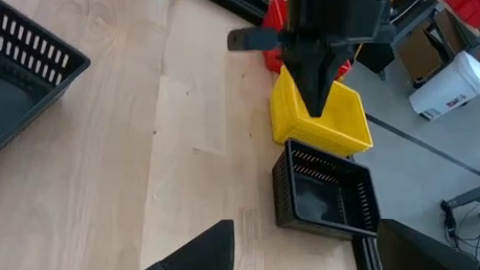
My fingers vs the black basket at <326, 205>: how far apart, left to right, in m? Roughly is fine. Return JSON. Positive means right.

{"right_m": 0.07}

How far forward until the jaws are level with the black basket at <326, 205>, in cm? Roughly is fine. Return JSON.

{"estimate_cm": 35}

